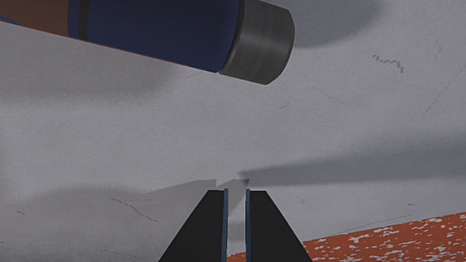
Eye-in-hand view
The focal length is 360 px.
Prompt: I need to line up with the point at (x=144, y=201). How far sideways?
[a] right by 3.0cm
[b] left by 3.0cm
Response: b

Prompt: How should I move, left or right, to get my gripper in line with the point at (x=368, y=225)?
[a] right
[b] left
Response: a

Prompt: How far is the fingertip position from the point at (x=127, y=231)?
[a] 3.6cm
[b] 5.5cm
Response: b

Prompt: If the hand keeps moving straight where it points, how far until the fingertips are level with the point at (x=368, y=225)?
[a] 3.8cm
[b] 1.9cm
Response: b

